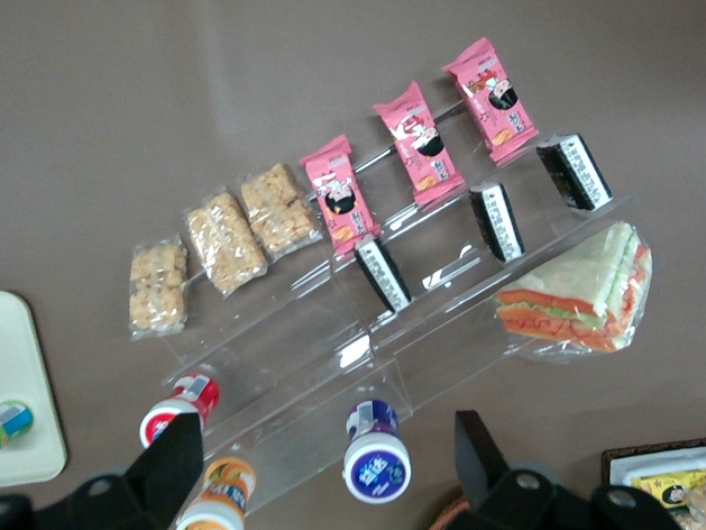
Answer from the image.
Is the spot at pixel [122, 478] nearer the camera than the stand at pixel [366, 332] is? True or false?
true
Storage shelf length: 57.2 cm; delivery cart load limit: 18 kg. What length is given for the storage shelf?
The storage shelf is given as 57.2 cm long.
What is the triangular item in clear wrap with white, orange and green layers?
A wrapped sandwich
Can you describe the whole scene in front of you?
A clear tiered stand sits on a grey-brown surface, with pink packets, dark wrapped pieces, tan snack blocks and a wrapped sandwich on or around it. Small bottles with white caps are near its lower end, and parts of other trays show at the left and lower right. Your black gripper fingers are visible along the bottom.
please estimate depth for the tray at pixel [20, 350]
No need to be exact.
about 57 cm
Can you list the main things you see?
Snack packets, small bottles, a sandwich, clear stand
